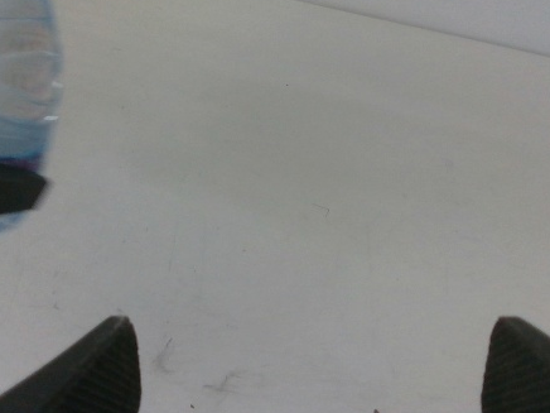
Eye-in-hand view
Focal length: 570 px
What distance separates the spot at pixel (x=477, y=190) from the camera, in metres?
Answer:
About 0.446 m.
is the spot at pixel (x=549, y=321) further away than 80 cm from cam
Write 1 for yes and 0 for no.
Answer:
0
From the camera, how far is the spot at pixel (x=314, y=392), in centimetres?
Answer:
37.7 cm, roughly.
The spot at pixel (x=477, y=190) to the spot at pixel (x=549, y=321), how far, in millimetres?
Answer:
It comes to 111 mm.
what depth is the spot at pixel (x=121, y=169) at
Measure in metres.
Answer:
0.486 m from the camera.
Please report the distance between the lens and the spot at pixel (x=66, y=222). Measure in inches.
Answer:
Looks like 18.2 in.
